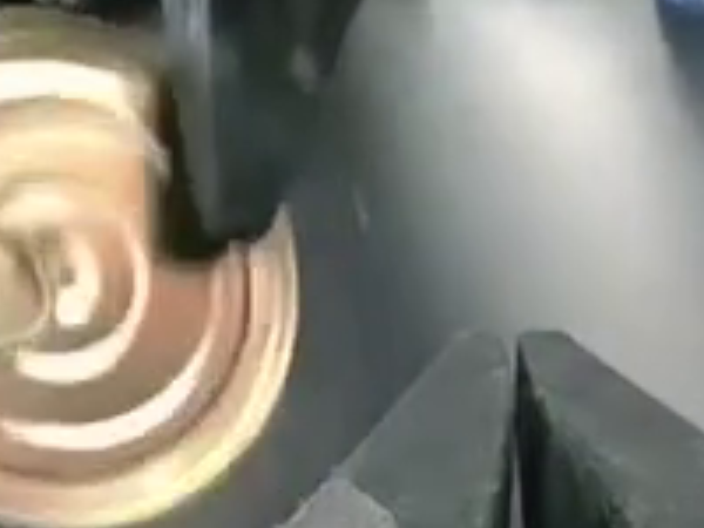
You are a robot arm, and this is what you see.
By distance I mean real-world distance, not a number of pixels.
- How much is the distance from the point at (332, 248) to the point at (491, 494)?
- Roughly 34.6 cm.
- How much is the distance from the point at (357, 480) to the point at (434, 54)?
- Roughly 44.1 cm.
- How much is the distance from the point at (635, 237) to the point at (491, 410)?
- Roughly 29.8 cm.
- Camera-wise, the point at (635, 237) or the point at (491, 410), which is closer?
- The point at (491, 410) sits closer.
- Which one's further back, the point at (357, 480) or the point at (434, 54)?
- The point at (434, 54), I'd say.
